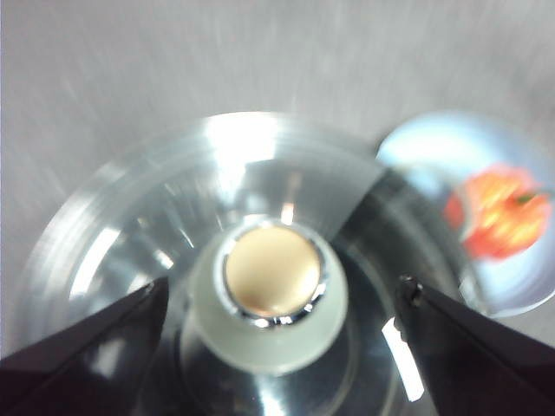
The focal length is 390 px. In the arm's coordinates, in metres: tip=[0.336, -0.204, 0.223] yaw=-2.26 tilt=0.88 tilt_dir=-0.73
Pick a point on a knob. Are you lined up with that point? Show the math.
Knob: at (273, 295)
Going straight down, the gripper lands at: (281, 306)
Error right in the image ≈ -0.003 m
Error up in the image ≈ 0.004 m
Image right, in the arm's axes = (cos(yaw), sin(yaw)) = (cos(-2.26), sin(-2.26)) = (-0.636, -0.772)
Image up, in the arm's axes = (-sin(yaw), cos(yaw)) = (0.772, -0.636)
Move = error right × image right + error up × image up = -0.003 × (-0.636, -0.772) + 0.004 × (0.772, -0.636) = (0.005, 0.000) m
Goal = tip + move = (0.336, -0.204) + (0.005, 0.000) = (0.341, -0.204) m
Length of the move = √(0.005² + 0.000²) = 0.005 m
Lined up (within 0.02 m)? 0.005 < 0.02, so yes
